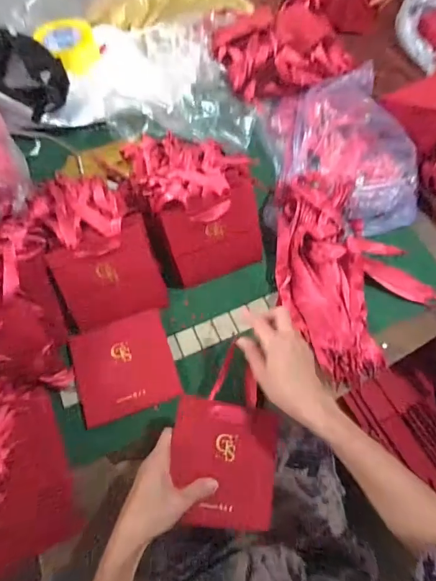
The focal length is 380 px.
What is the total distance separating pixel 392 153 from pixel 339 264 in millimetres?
223

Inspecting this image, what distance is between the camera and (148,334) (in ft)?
1.881

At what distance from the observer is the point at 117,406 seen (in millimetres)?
544

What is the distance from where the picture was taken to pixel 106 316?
56.3 cm

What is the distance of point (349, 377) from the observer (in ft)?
1.808

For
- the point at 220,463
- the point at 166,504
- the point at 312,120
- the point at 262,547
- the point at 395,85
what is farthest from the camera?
the point at 395,85

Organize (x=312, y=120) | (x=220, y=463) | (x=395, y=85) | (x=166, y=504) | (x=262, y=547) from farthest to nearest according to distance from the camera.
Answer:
(x=395, y=85)
(x=312, y=120)
(x=262, y=547)
(x=220, y=463)
(x=166, y=504)

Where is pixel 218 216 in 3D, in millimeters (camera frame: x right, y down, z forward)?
(0, -108, 552)

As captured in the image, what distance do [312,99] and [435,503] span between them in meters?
0.681

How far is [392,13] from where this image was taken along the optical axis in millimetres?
882

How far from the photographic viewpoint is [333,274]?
0.596 m

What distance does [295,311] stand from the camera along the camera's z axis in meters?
0.592

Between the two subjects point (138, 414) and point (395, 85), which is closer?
point (138, 414)

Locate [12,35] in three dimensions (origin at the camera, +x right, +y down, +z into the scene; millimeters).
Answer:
(-384, -476, 709)

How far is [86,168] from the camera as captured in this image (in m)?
0.720

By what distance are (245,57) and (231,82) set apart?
0.053m

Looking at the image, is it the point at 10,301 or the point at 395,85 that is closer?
the point at 10,301

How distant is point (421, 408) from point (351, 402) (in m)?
0.139

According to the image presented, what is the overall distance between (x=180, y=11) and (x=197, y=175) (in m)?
0.622

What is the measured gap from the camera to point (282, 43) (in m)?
0.719

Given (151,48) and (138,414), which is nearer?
(138,414)

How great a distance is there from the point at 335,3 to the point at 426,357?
0.779m

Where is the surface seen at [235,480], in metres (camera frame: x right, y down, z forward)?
(0.021, 0.232, 0.463)
